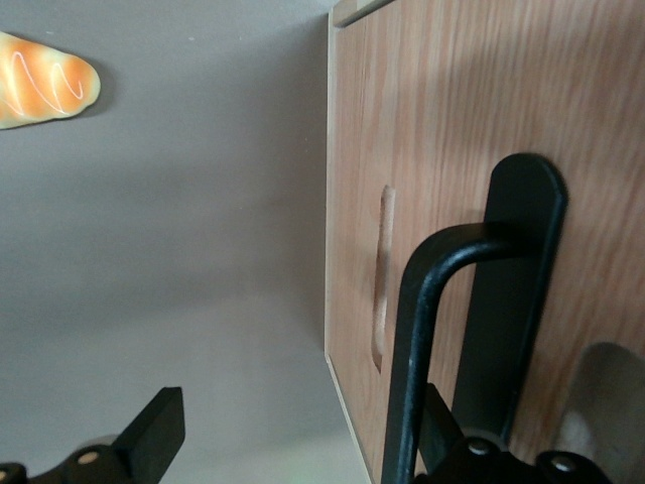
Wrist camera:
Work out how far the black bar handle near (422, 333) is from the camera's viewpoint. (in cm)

11.7 cm

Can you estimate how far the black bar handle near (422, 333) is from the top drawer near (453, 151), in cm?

7.4 cm

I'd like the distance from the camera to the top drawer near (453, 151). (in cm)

15.1 cm

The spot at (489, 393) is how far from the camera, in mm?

135 mm

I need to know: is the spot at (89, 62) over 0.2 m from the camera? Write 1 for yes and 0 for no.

1

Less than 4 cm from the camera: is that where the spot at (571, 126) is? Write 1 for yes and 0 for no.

0

